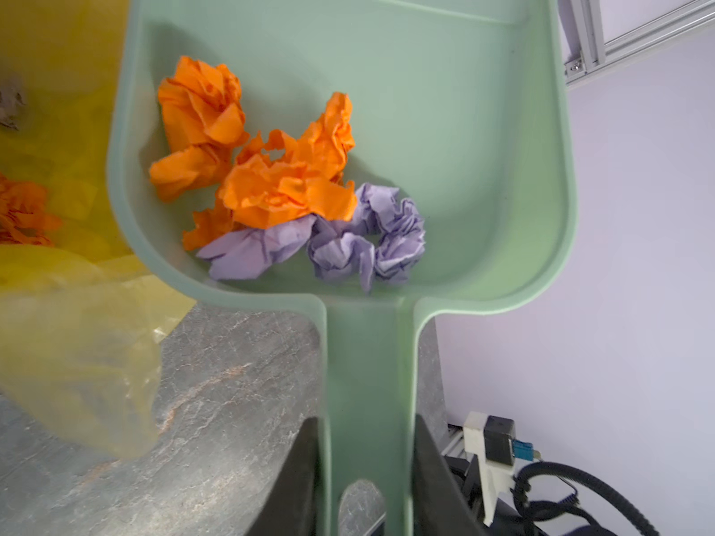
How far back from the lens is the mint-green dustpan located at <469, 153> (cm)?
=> The depth is 13.2cm.
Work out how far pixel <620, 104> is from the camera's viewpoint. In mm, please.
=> Roughly 570mm from the viewpoint.
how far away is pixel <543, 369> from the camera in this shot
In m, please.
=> Around 0.681m.
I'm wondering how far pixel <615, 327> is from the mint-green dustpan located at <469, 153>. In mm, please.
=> I get 677mm.
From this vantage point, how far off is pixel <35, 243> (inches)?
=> Somewhere near 9.7in.
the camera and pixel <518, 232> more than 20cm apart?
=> nope
